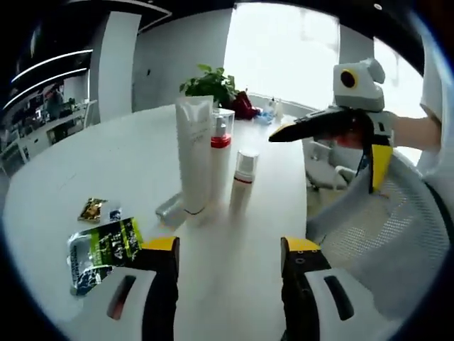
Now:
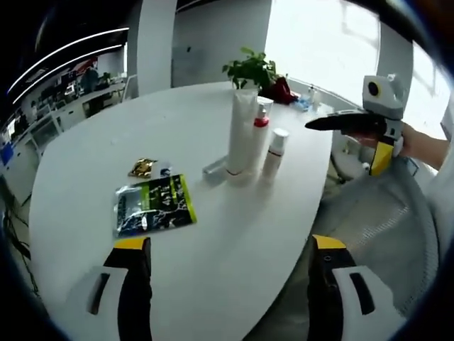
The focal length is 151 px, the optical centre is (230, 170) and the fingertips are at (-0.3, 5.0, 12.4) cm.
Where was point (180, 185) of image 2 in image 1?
[132, 231]
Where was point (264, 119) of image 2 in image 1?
[225, 137]
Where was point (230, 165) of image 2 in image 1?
[187, 202]
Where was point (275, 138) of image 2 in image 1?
[242, 161]
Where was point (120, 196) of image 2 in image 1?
[72, 246]
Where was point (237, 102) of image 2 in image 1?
[182, 114]
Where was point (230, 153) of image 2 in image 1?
[184, 187]
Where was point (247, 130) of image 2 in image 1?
[204, 154]
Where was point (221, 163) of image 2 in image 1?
[175, 201]
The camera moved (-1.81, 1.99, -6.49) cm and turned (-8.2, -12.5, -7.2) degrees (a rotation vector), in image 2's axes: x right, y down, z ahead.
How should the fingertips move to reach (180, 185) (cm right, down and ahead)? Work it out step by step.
Same point in image 1: (132, 231)
Lens distortion: too large to triangulate
Estimated depth ≈ 29.6 cm
Right of the camera ≈ -10.1 cm
Down from the camera ≈ 3.0 cm
From the fingertips = (right, down, depth) - fingertips = (-10.1, 3.0, 29.6) - (-0.3, 5.0, 12.4) = (-9.8, -2.0, 17.2) cm
Is that point where the fingertips would close? no
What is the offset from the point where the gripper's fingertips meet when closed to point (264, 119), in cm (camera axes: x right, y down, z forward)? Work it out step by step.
Same point in image 1: (225, 137)
Lens distortion: small
Corrected for the turn = (225, 137) rotated by (8.2, 12.5, 7.2) degrees = (265, 114)
Parallax in y = 114 - 119 = -5 px, too small to triangulate
Estimated depth ≈ 26.2 cm
Right of the camera ≈ 6.3 cm
Down from the camera ≈ -9.4 cm
From the fingertips = (right, down, depth) - fingertips = (6.3, -9.4, 26.2) - (-0.3, 5.0, 12.4) = (6.6, -14.4, 13.8) cm
Is that point where the fingertips would close? no
